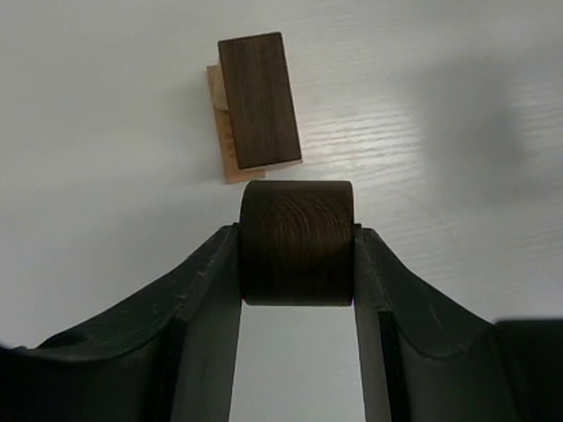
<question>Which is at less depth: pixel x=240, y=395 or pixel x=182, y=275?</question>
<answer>pixel x=182, y=275</answer>
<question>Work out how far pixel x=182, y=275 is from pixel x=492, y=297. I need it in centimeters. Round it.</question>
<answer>approx. 29 cm</answer>
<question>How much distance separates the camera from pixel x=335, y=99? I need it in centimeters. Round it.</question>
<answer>approx. 34 cm</answer>
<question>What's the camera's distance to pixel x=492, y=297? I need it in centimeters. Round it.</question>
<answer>approx. 35 cm</answer>
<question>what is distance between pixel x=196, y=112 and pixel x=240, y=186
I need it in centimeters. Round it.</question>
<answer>approx. 6 cm</answer>
